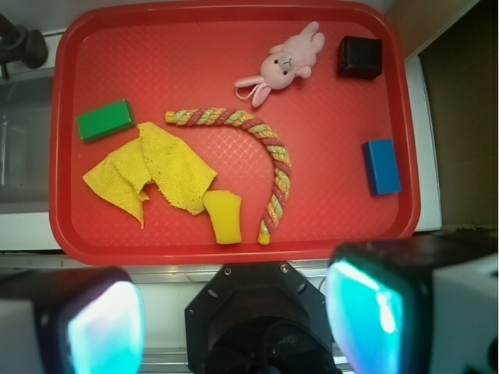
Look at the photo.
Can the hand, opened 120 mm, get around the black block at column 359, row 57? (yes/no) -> Yes
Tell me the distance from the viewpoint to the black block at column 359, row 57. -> That's 276 mm.
